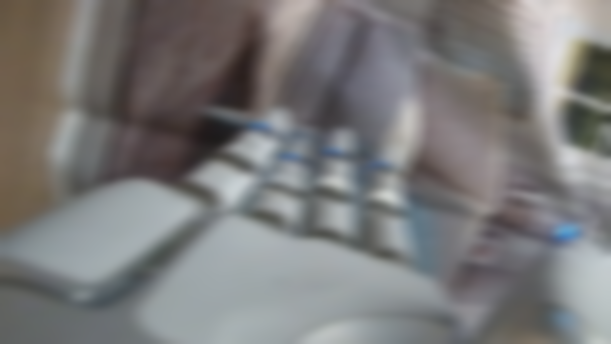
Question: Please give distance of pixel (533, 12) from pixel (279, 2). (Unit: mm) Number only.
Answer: 362

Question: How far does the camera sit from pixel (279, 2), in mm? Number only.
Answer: 490

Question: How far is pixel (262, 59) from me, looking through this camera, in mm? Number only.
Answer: 497

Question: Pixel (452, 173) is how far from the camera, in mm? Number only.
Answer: 546

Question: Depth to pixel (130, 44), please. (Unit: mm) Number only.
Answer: 493

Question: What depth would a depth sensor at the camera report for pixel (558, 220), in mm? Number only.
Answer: 580

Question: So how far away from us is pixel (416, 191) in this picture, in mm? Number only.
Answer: 561

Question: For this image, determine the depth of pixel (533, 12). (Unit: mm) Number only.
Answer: 493

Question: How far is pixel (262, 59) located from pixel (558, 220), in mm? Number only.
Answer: 526

